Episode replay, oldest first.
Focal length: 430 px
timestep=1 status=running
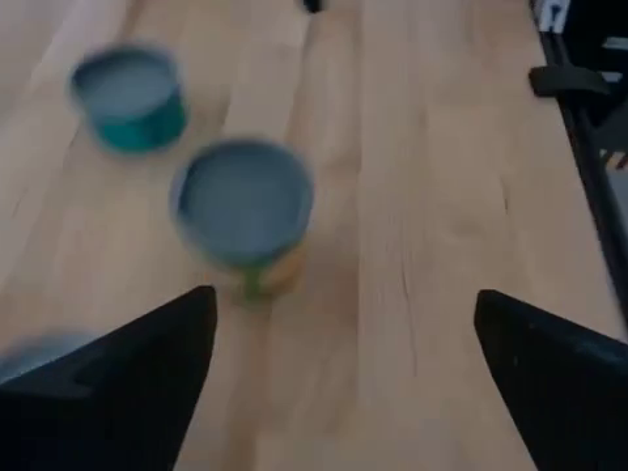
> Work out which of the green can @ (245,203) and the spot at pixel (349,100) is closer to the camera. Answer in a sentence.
When the green can @ (245,203) and the spot at pixel (349,100) are compared by distance to the camera, the closer is the green can @ (245,203).
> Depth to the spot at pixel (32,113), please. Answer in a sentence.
The spot at pixel (32,113) is at a depth of 27.7 cm.
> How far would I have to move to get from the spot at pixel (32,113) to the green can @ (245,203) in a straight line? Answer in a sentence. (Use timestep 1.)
The estimated distance from the green can @ (245,203) to the spot at pixel (32,113) is 18.7 cm.
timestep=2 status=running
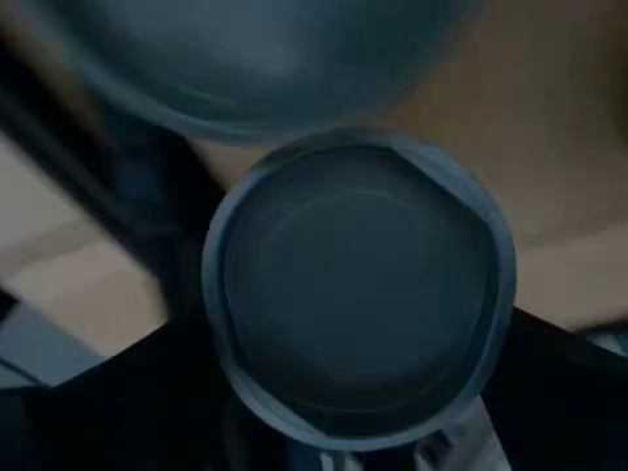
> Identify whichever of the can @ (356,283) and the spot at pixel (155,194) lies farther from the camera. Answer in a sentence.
Looking at the can @ (356,283) and the spot at pixel (155,194), the one further back is the spot at pixel (155,194).
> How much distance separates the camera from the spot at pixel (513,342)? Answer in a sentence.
The distance from the camera to the spot at pixel (513,342) comes out to 8.2 cm.
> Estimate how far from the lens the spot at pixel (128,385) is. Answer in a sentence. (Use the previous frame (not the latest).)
From the look of it, the spot at pixel (128,385) is 6.4 cm from the camera.
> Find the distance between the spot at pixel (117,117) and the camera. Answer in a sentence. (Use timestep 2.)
From where the picture was taken, the spot at pixel (117,117) is about 15.2 cm away.
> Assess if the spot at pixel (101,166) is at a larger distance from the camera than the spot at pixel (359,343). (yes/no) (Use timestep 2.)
Yes.
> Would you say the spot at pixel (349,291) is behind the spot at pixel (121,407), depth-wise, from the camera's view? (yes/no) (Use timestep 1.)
Yes.
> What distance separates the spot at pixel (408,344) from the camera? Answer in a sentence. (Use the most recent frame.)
The z-distance from the camera to the spot at pixel (408,344) is 9.1 cm.
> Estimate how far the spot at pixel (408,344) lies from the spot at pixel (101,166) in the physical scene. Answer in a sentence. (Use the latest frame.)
Between the spot at pixel (101,166) and the spot at pixel (408,344), the distance is 16.5 cm.
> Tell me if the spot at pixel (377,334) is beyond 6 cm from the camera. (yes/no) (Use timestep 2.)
Yes.
